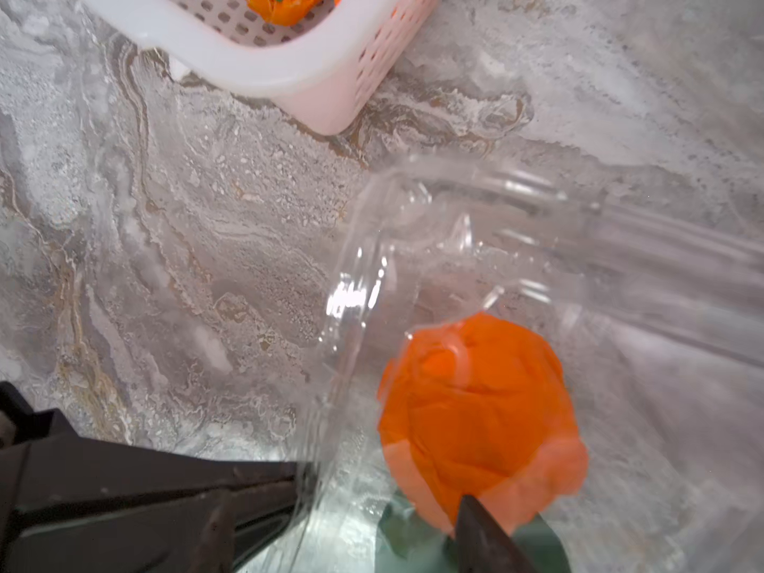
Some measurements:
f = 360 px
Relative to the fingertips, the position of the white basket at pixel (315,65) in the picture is higher.
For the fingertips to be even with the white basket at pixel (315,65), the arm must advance 64 mm.
